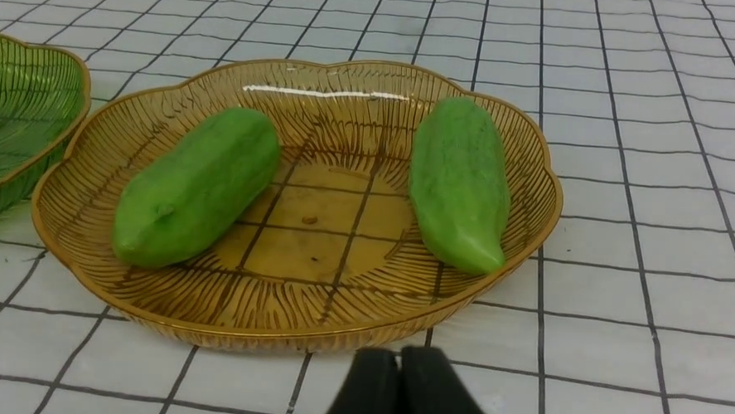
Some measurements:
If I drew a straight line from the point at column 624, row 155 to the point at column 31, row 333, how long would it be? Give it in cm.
approx. 34.8 cm
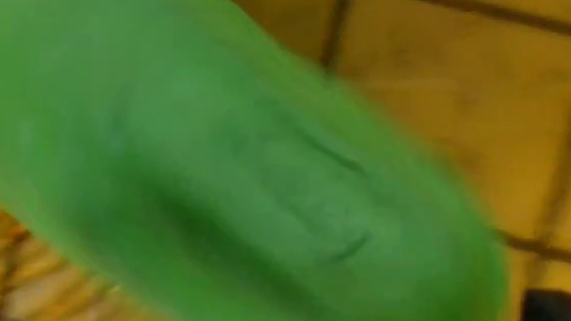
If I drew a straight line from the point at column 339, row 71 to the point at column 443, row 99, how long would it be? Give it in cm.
approx. 2.0 cm
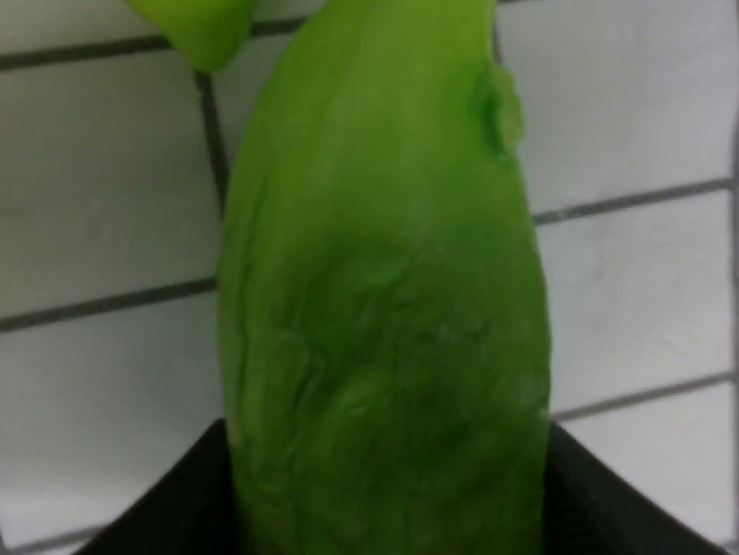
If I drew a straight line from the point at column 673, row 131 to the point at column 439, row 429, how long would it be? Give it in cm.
approx. 8.5 cm
